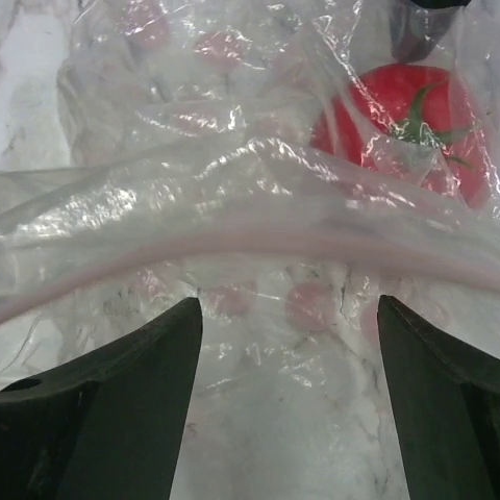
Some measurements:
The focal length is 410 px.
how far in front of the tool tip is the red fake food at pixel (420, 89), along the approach 0.089 metres or so.
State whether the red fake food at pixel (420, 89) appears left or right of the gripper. Going by the photo, right.
